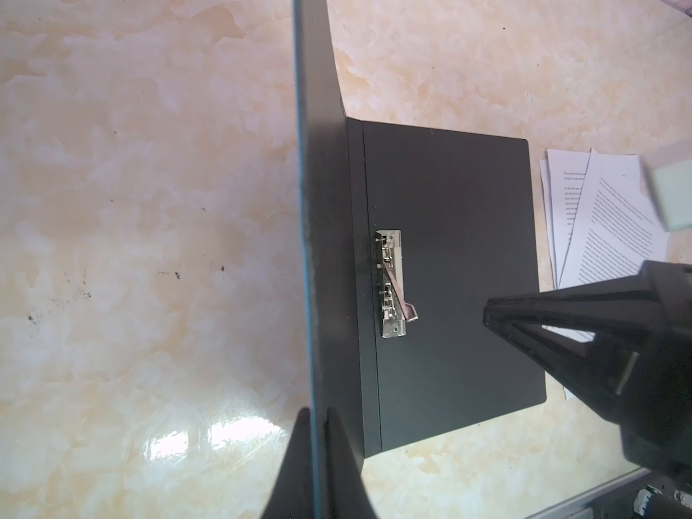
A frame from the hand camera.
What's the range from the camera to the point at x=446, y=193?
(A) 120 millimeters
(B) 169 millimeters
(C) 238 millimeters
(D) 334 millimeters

D

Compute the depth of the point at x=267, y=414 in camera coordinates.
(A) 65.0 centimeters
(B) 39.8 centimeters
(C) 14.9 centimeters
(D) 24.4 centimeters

D

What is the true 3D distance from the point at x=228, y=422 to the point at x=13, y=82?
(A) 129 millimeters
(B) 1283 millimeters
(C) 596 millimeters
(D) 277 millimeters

D

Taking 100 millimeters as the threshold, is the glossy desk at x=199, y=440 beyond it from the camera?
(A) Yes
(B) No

A

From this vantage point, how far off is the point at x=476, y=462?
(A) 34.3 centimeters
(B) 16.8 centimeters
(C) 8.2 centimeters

A

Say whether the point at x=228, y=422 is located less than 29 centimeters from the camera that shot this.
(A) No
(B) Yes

B

